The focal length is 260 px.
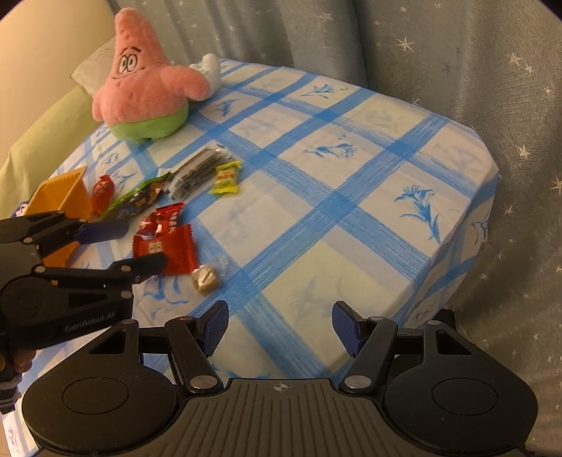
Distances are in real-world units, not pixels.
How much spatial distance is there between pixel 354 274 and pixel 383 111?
9.40 inches

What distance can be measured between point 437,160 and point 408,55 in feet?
0.759

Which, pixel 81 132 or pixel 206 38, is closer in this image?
pixel 206 38

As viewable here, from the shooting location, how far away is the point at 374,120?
291 mm

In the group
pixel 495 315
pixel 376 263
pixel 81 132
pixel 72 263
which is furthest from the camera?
pixel 81 132

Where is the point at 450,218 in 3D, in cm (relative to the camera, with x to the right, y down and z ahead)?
(14.9, -2.1, 19.5)

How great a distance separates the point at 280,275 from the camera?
20.9 centimetres

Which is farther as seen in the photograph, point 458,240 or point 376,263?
point 458,240

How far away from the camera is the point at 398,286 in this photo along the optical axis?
0.588ft

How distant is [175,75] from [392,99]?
31.8cm

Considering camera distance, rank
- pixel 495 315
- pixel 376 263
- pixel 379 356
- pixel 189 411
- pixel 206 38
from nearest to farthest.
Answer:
1. pixel 189 411
2. pixel 379 356
3. pixel 376 263
4. pixel 495 315
5. pixel 206 38

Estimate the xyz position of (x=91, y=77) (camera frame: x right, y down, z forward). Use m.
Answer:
(-0.947, -0.830, 0.858)

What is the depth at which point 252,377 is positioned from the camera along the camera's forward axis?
169 millimetres

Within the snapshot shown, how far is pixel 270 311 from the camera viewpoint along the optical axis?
0.194m

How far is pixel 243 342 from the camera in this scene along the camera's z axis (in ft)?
0.608

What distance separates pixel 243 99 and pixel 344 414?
459 mm

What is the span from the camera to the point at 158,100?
12.54 inches

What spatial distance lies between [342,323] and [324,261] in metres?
0.094

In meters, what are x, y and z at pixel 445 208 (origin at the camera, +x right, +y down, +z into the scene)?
(0.149, -0.031, 0.203)

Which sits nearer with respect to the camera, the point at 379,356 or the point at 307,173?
the point at 379,356

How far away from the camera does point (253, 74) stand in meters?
0.464

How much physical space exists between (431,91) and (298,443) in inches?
18.40

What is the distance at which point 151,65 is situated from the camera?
0.986 ft
